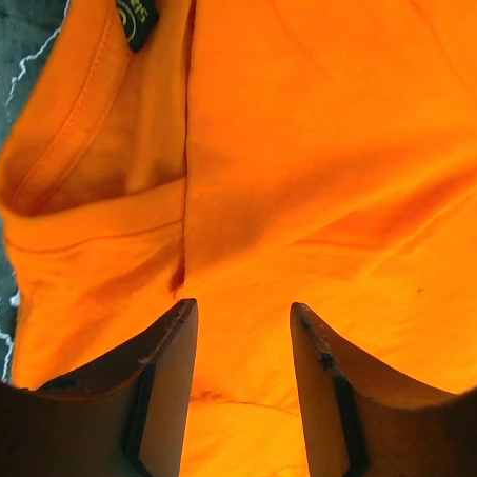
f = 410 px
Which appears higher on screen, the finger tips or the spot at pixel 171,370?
the finger tips
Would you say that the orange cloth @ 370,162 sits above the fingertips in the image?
yes
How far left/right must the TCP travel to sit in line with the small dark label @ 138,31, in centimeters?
left: 3.5 centimeters
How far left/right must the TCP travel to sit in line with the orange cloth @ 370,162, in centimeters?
right: 5.6 centimeters
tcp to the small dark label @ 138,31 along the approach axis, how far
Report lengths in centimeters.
roughly 6.1 centimeters
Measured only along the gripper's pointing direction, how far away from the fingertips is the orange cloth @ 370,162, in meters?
roughly 0.072 meters
